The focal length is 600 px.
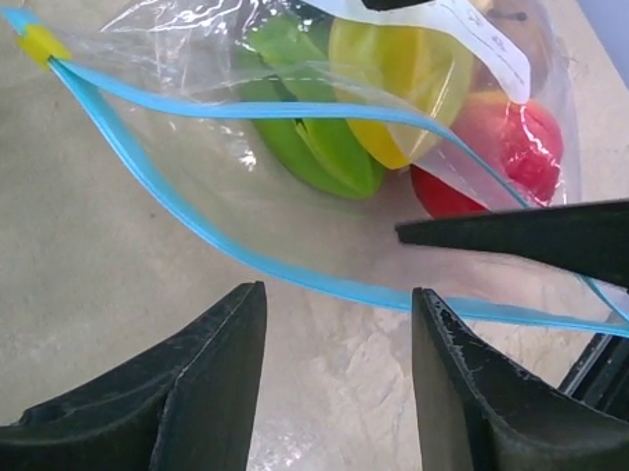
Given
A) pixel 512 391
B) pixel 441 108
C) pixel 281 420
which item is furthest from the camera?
pixel 281 420

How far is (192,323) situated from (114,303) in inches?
5.64

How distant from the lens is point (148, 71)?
278mm

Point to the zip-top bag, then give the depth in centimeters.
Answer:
(216, 4), 27.0 centimeters

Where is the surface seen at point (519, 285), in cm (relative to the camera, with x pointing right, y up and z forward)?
(13.4, -3.2, 38.1)

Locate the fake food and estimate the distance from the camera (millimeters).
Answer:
(402, 73), 248 millimeters

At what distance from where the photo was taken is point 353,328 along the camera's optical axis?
0.304 m

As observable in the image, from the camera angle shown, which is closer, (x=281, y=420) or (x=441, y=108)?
(x=441, y=108)

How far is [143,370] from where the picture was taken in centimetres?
9.4

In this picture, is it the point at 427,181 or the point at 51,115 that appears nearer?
the point at 51,115

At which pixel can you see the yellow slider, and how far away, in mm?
[39, 43], 195 mm

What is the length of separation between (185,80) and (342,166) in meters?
0.083

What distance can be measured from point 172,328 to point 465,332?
0.566 feet

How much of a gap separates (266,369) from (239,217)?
0.071 meters

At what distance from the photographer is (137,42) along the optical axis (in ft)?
0.923

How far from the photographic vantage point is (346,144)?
281 millimetres

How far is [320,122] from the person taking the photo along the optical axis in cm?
27.4

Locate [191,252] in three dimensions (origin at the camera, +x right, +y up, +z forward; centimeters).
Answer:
(-5.4, -0.7, 27.0)

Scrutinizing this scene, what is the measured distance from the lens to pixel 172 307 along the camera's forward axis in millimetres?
259

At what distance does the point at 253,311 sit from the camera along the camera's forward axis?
0.135 meters
